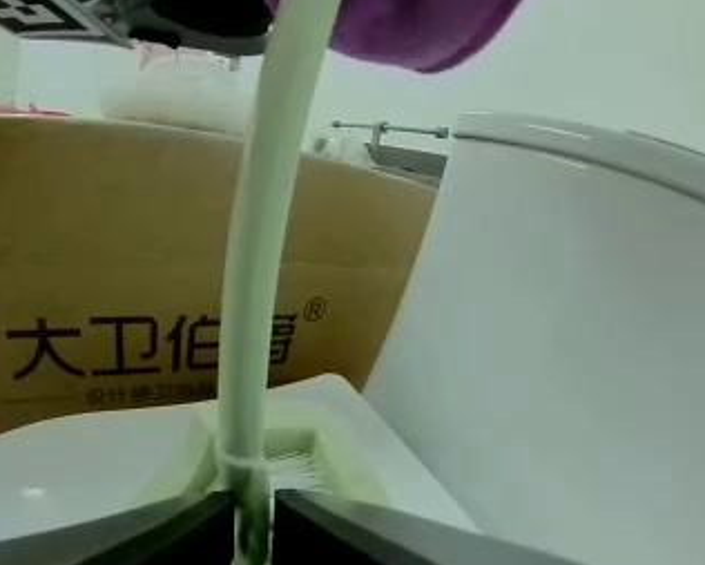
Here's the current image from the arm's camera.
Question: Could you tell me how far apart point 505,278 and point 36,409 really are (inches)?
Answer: 20.3in

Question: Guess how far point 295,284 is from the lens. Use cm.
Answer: 42.1cm

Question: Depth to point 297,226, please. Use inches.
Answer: 15.5in

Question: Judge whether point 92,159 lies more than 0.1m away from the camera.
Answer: Yes

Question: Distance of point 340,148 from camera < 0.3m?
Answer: No

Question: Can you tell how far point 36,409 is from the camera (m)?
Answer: 0.260m

